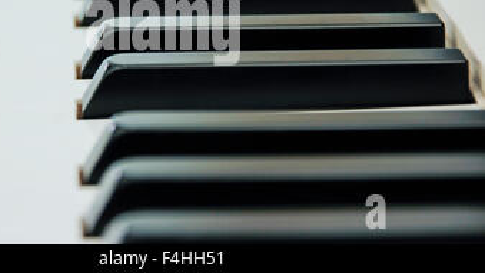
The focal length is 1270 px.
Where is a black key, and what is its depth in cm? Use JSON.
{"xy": [278, 80], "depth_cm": 30.9}
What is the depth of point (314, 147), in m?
0.290
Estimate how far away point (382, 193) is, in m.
0.279
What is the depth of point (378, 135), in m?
0.290
